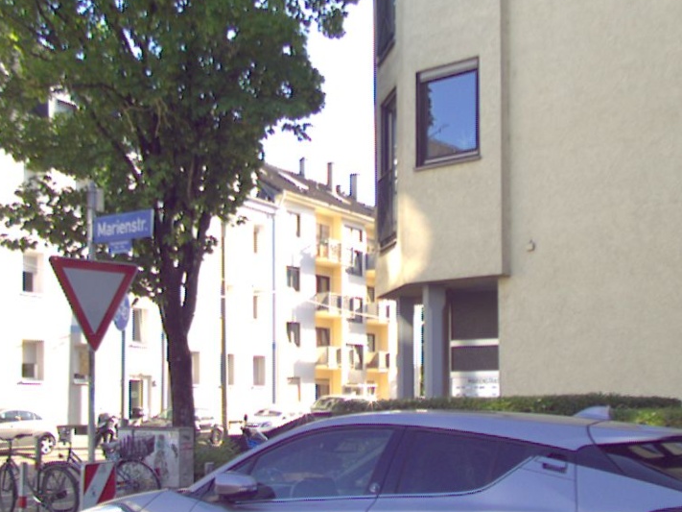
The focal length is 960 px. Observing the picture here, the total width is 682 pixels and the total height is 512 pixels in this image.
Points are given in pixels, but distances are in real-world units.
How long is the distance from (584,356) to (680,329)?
1144 millimetres

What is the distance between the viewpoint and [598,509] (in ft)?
12.6

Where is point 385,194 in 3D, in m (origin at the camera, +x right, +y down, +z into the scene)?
(0.62, -0.84, 14.11)

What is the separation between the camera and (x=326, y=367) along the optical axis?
49.7 m

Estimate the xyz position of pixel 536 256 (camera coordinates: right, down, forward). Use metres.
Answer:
(2.38, 0.04, 11.97)

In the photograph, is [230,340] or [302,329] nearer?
[230,340]

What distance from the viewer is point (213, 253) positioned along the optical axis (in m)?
15.5

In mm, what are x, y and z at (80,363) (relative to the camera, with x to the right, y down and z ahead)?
(-9965, 3947, 35753)

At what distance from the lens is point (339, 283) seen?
53167mm

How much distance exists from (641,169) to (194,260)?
22.3 ft

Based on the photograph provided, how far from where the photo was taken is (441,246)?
12.6 m

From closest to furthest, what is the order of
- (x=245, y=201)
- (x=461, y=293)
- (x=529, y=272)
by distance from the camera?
1. (x=529, y=272)
2. (x=461, y=293)
3. (x=245, y=201)

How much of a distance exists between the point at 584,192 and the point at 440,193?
1875 mm

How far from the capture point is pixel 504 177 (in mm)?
12180

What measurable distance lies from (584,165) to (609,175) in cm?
36

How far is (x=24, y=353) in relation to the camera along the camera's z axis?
3348 cm

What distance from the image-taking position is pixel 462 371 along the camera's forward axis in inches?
602

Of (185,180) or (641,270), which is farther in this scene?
(185,180)

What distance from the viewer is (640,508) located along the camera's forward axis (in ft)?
12.3

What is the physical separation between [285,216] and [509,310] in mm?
34437

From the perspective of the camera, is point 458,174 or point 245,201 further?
point 245,201

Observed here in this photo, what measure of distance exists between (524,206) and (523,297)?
1094 mm

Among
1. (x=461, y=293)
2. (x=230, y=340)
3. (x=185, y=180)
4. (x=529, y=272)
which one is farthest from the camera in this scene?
(x=230, y=340)
